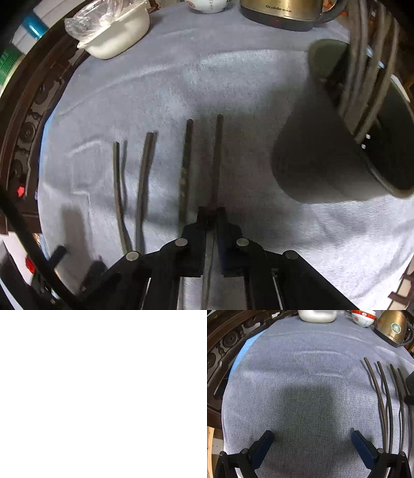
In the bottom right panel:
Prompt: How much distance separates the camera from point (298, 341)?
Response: 20.9 centimeters

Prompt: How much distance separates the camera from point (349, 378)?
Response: 14.9 centimeters

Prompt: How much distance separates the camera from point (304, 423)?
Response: 11.5 centimeters

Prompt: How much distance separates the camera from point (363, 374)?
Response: 15.6 centimeters

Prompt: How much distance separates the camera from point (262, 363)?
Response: 17.2 centimeters

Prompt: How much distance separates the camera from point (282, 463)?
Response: 9.0 centimeters

